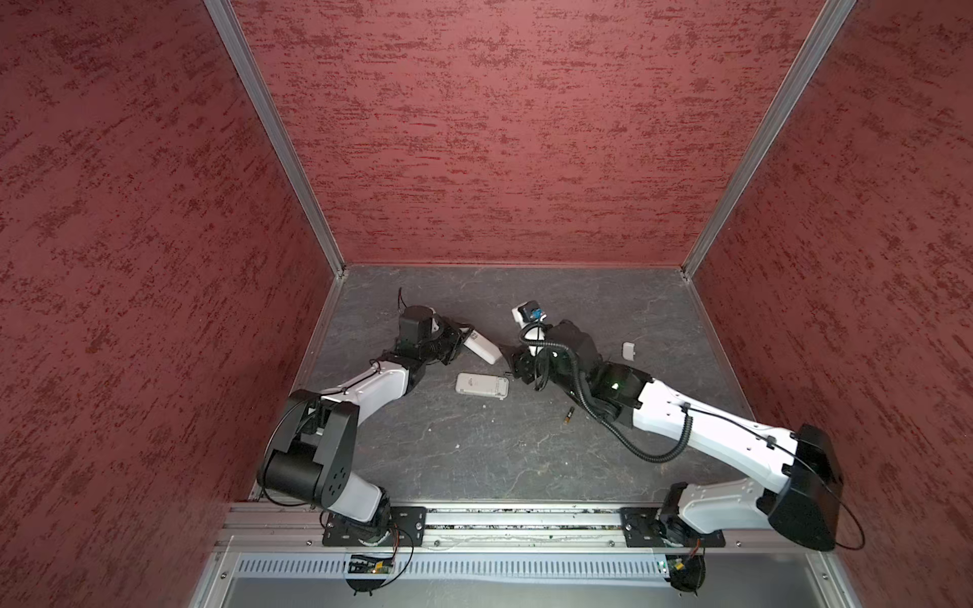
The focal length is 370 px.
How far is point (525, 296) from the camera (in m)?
1.166
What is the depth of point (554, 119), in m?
0.890
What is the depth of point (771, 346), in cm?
91.1
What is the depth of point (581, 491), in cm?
80.1
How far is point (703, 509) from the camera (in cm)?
59.5
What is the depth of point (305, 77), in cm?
83.1
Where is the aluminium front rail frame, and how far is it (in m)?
(250, 528), 0.765 m
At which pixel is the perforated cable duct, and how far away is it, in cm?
(244, 563), 71.4 cm
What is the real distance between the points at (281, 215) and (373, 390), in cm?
65.4
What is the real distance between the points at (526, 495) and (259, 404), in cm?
64.9
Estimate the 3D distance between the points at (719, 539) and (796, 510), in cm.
40.6
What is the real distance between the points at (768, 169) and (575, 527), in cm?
97.4
